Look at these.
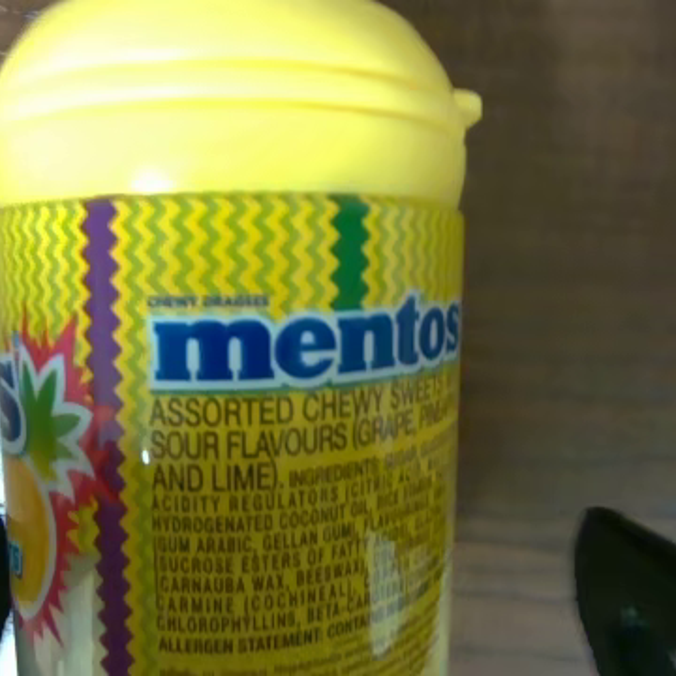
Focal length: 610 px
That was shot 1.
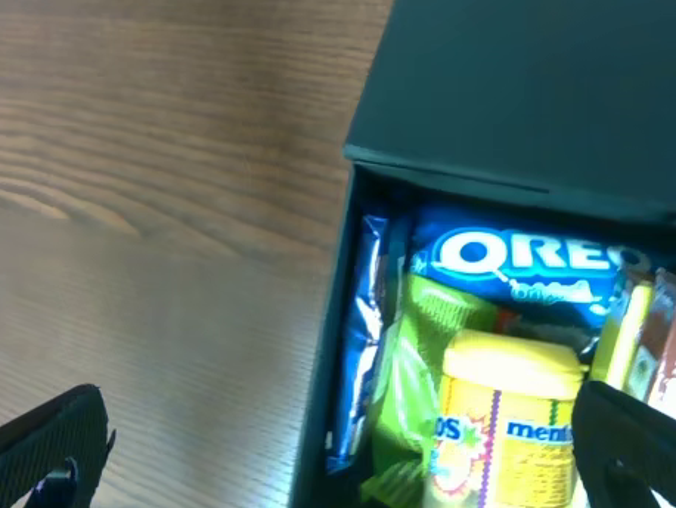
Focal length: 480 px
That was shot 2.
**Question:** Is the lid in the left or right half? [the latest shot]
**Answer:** right

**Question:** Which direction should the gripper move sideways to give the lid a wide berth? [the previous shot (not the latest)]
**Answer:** right

